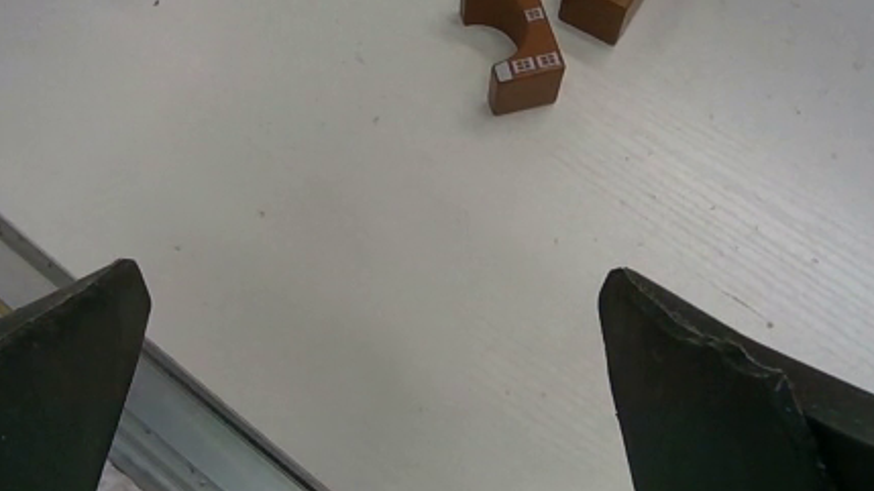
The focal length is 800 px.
<question>How far is the fingertip position from the arch?</question>
<answer>around 9.6 inches</answer>
